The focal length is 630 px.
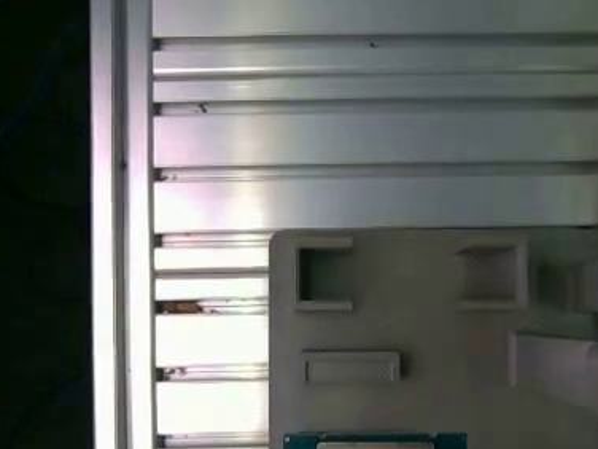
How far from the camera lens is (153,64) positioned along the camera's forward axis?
399 mm

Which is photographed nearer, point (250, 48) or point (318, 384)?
point (318, 384)

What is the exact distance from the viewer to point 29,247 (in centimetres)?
121.5

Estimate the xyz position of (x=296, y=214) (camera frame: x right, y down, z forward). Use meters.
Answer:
(-0.001, -0.006, 0.380)

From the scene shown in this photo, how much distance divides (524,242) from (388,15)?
0.165 meters

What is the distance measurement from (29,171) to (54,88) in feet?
0.545

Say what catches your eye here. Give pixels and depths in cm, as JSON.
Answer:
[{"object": "ribbed metal table", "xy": [420, 88], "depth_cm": 38.7}, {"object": "grey fixture plate", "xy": [454, 325], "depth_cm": 36.1}]

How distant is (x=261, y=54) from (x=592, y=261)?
228 millimetres

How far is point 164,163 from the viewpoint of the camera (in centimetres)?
38.8

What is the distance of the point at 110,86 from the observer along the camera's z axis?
0.393 metres

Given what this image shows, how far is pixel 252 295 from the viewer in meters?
0.376

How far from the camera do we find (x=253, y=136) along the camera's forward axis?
0.387 metres

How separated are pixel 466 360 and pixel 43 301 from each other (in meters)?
1.023

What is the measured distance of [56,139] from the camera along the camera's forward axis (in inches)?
48.96

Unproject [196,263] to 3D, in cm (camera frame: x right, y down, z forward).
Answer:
(-6.1, 2.4, 38.0)

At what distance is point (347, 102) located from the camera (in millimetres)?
389

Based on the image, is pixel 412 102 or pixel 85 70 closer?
pixel 412 102

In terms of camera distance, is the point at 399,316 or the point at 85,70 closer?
the point at 399,316
